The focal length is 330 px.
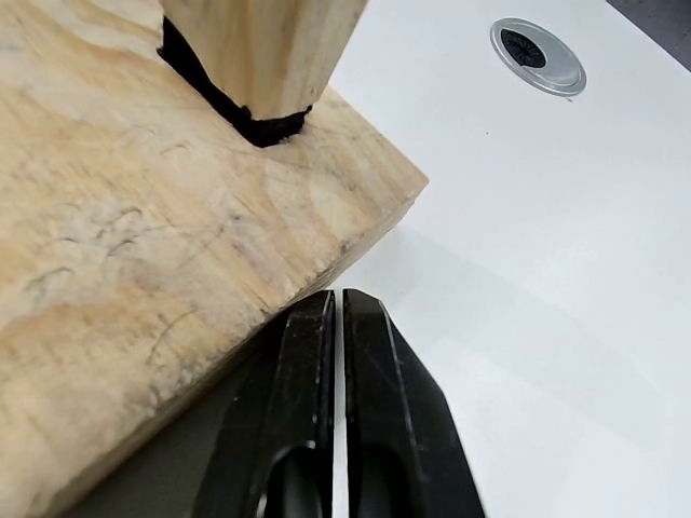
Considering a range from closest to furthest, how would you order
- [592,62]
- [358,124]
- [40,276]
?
[40,276] → [358,124] → [592,62]

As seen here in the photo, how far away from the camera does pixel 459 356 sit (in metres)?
0.104

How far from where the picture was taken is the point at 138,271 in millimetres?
65

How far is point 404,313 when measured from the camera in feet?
0.339

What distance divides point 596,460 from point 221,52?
15.2 cm

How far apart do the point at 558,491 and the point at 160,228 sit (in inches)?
4.97

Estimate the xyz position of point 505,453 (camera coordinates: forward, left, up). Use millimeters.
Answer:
(95, -48, -50)

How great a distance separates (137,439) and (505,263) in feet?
0.404

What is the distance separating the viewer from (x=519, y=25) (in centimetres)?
19.8

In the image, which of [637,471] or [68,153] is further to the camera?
[637,471]

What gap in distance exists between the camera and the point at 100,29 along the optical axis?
8.4 cm

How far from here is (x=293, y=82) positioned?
0.072 m

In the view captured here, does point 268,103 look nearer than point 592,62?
Yes

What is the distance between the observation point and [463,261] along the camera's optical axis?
0.389 ft

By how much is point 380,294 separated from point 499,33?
0.186m

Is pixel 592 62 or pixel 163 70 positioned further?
pixel 592 62

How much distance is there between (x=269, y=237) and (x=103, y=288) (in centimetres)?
3.4

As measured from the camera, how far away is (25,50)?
7.5 centimetres

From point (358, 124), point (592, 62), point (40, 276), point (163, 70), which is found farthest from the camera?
point (592, 62)

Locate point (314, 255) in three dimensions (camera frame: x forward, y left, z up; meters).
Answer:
(0.079, 0.006, 0.006)

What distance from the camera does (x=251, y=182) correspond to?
0.081 meters

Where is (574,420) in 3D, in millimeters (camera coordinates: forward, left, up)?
(105, -75, -45)

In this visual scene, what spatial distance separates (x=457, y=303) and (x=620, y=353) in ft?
0.217
